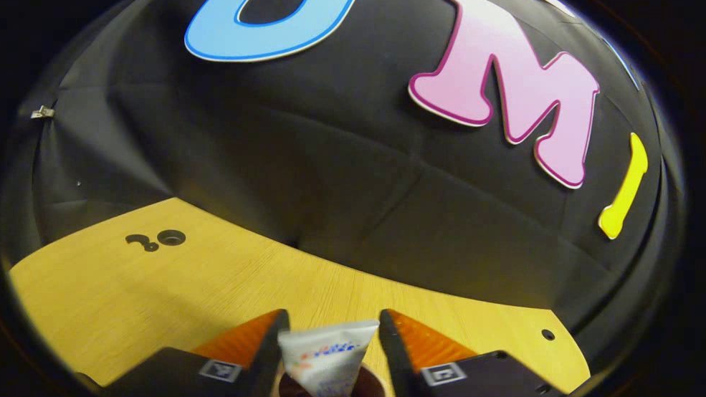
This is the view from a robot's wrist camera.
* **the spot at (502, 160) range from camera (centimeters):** 26.3
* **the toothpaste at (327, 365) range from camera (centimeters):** 8.9
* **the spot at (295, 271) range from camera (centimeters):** 34.9
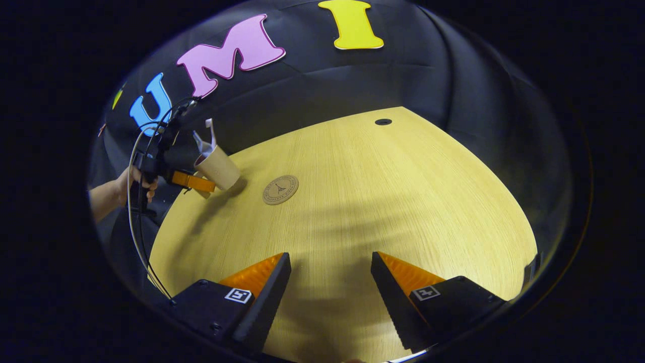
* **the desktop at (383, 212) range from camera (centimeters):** 23.0
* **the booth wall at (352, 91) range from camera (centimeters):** 45.6
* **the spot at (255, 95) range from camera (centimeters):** 43.0
